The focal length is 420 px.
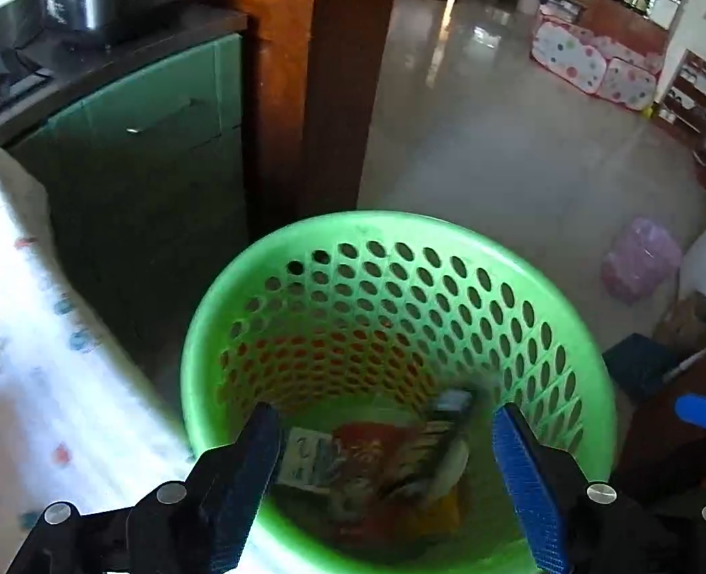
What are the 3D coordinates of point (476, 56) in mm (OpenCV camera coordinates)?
(906, -1776, 2743)

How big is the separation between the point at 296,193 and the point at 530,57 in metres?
3.18

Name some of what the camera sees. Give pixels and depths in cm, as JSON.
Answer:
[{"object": "green perforated basket", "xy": [222, 340], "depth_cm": 23.9}, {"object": "red wrapper", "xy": [377, 449], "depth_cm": 33.2}, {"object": "wooden door post", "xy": [350, 36], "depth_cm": 74.5}, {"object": "pink bag", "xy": [641, 266], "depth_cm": 122.7}]

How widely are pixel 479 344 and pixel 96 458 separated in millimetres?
312

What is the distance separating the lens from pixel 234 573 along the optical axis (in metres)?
0.15

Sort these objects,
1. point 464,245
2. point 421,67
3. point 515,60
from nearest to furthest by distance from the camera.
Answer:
1. point 464,245
2. point 421,67
3. point 515,60

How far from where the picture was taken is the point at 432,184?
63.44 inches

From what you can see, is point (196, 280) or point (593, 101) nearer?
point (196, 280)

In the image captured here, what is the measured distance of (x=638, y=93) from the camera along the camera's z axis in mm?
2602

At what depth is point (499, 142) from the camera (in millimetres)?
1909

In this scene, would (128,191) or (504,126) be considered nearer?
(128,191)

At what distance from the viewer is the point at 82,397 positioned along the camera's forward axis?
0.19 m

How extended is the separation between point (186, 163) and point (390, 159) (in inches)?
42.58

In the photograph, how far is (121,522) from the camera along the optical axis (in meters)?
0.07

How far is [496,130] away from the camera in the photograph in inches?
78.22

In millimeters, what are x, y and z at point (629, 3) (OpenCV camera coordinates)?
(2628, -2867, 2700)

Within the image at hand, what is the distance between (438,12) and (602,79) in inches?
73.64

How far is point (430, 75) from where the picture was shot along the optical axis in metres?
2.34
